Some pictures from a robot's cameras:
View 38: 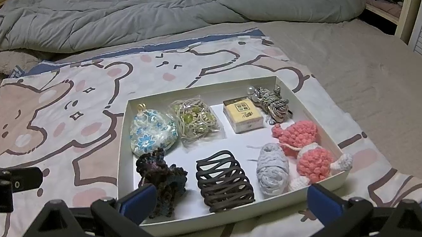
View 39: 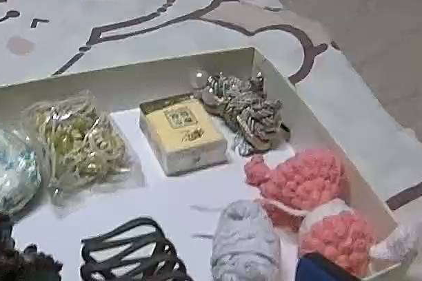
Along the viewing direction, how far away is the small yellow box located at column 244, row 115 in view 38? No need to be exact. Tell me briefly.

It's roughly 0.42 m from the lens.

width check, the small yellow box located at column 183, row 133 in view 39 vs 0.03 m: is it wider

yep

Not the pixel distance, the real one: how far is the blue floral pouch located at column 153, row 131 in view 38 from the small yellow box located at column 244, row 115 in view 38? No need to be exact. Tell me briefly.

That's roughly 0.16 m.

